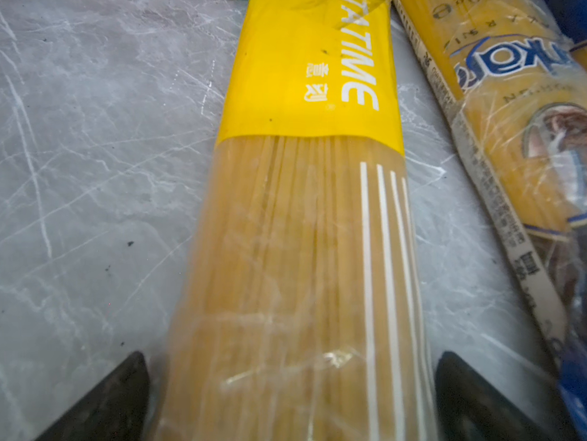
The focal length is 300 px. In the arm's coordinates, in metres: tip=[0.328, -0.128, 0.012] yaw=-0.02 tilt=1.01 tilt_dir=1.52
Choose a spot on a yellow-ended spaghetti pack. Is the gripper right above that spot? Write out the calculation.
Yellow-ended spaghetti pack: pixel (300, 382)
Spot straight below the gripper: (291, 373)
Error right in the picture ≈ 0.001 m
Error up in the picture ≈ -0.003 m
Picture right, in the arm's axes = (cos(yaw), sin(yaw)) = (cos(-0.02), sin(-0.02)) = (1.000, -0.020)
Picture up, in the arm's axes = (-sin(yaw), cos(yaw)) = (0.020, 1.000)
Move = error right * picture right + error up * picture up = 0.001 * (1.000, -0.020) + (-0.003) * (0.020, 1.000) = (0.001, -0.003) m
New position = tip + move = (0.328, -0.128) + (0.001, -0.003) = (0.329, -0.131) m
Distance to move = sqrt(0.001^2 + (-0.003)^2) = 0.003 m
Lined up (within 0.02 m)? 0.003 < 0.02, so yes
